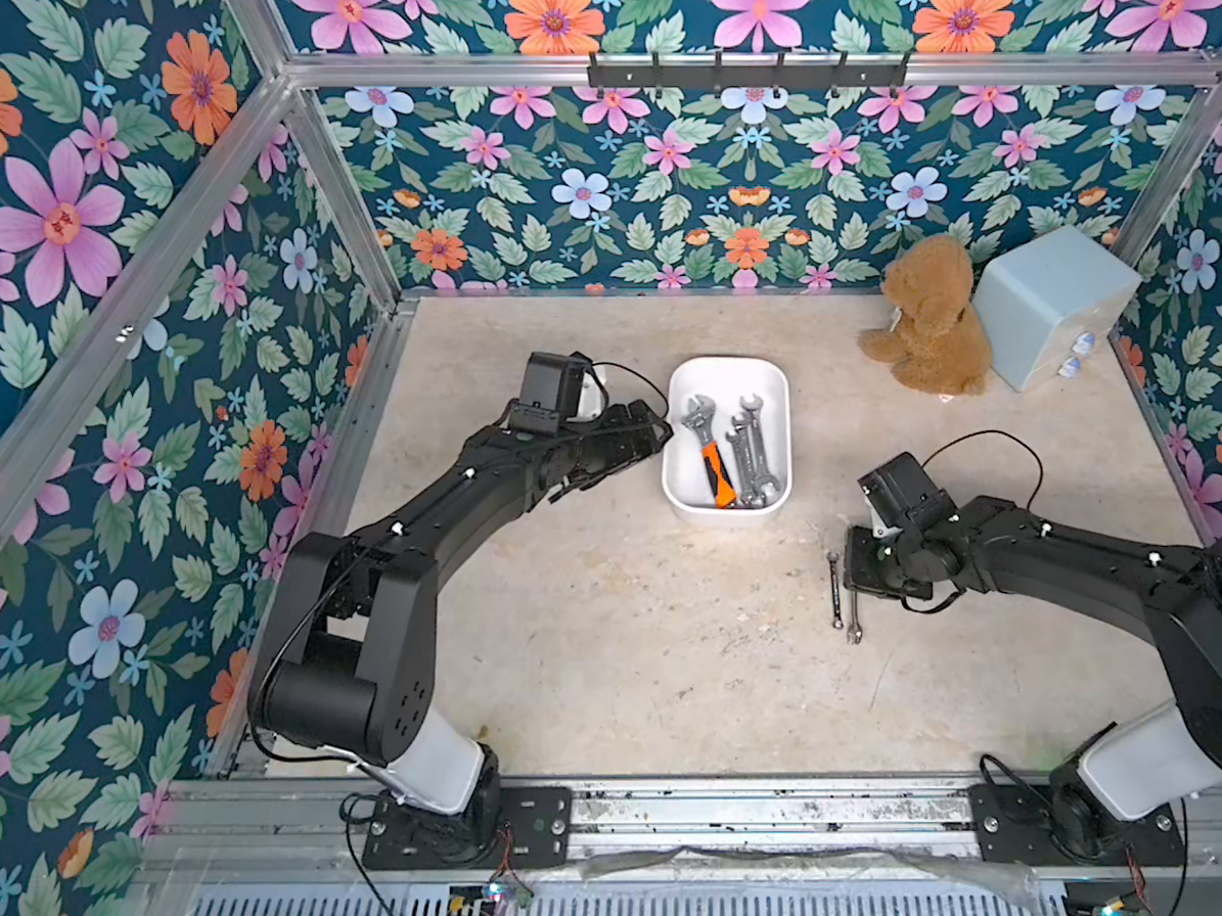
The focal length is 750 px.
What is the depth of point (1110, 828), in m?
0.641
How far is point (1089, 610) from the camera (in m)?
0.556
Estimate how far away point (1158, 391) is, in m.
1.133
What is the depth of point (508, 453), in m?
0.653
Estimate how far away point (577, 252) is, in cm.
120.8
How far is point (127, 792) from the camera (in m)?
0.730
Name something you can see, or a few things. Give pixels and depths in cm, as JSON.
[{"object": "large silver open-end wrench", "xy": [763, 486], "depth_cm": 98.5}, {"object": "brown teddy bear", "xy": [935, 341], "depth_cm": 104.1}, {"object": "black hook rail", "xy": [715, 75], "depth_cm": 94.0}]
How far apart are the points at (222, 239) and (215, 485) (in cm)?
28.6
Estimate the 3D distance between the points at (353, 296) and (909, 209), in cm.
87.7
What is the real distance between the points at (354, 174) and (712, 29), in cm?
56.2
